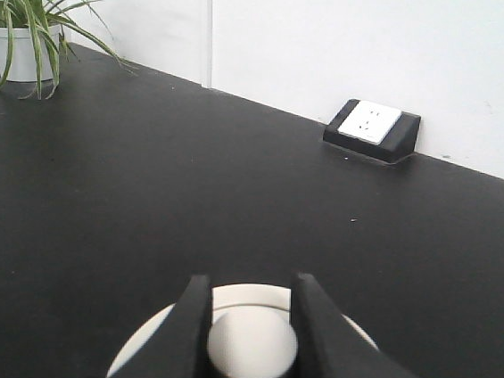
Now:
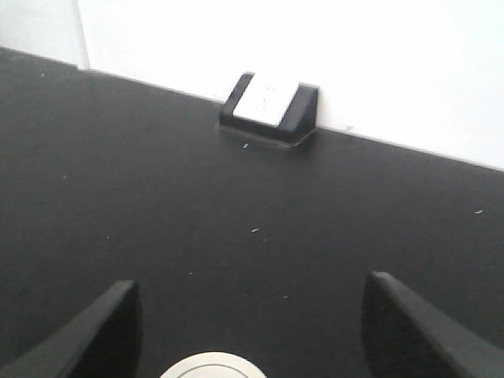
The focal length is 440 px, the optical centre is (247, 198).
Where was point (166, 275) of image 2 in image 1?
[273, 241]
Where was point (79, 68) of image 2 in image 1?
[203, 86]
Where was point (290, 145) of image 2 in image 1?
[388, 163]
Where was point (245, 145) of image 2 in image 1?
[346, 158]
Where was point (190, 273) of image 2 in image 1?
[294, 243]
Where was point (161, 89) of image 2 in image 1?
[272, 109]
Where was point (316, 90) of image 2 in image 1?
[417, 119]
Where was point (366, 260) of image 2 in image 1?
[456, 259]
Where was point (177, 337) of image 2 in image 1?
[283, 284]
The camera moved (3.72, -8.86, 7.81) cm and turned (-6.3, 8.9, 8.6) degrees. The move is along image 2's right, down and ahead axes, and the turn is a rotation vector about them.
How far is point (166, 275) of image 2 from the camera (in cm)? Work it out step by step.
Same point in image 1: (273, 241)
Lens distortion: small
With the camera's turn undone = (273, 241) rotated by (6.3, -8.9, -8.6) degrees = (207, 193)
Disparity in y = 193 − 275 = -82 px
Pixels from centre = 193 − 198 = -5 px
Depth = (focal length × move down − pixels from centre × move ahead) / disparity = (440 × (-8.86) − (-5) × 7.81) / (-82) = (-3898.4 − (-39.05)) / (-82) = -3859.35 / (-82) = 47.1 cm
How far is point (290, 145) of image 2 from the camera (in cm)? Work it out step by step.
Same point in image 1: (388, 163)
Lens distortion: small
With the camera's turn undone = (388, 163) rotated by (6.3, -8.9, -8.6) degrees = (307, 101)
Disparity in y = 101 − 145 = -44 px
Pixels from centre = 101 − 198 = -97 px
Depth = (focal length × move down − pixels from centre × move ahead) / disparity = (440 × (-8.86) − (-97) × 7.81) / (-44) = (-3898.4 − (-757.57)) / (-44) = -3140.83 / (-44) = 71.4 cm
